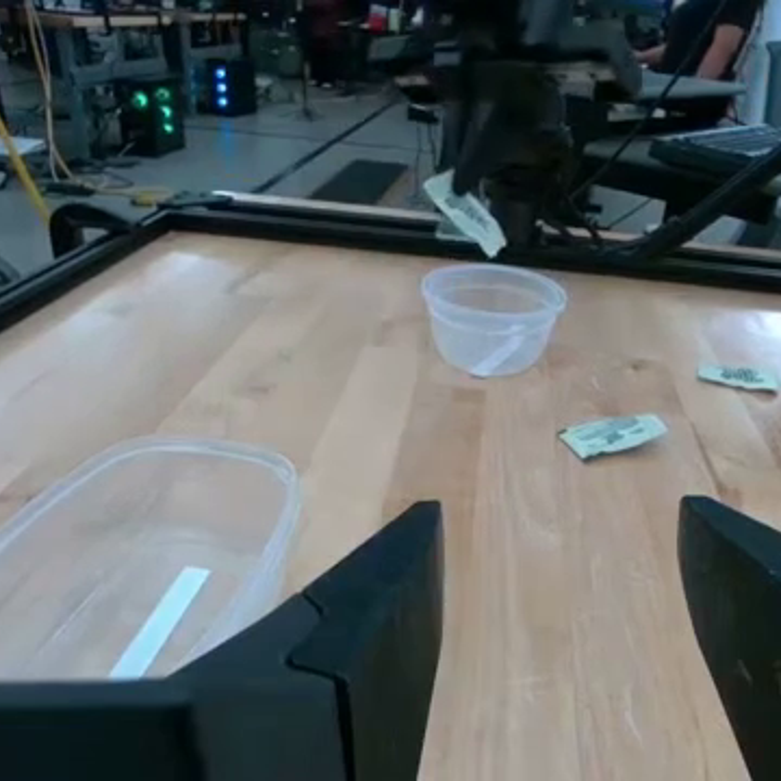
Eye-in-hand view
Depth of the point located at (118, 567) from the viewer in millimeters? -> 315
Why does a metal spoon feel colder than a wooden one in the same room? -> Metal conducts heat away from your hand faster than wood does.
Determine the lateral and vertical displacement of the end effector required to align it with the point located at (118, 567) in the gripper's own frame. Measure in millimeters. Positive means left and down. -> 179, 124
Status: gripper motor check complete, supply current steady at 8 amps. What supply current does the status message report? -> The supply current is reported as 8 amps.
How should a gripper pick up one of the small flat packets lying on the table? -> Pinch it gently by the edges
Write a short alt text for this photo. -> A robot workspace with small paper-like packets and clear plastic containers on a wooden table.
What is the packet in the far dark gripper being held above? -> The round clear plastic tub
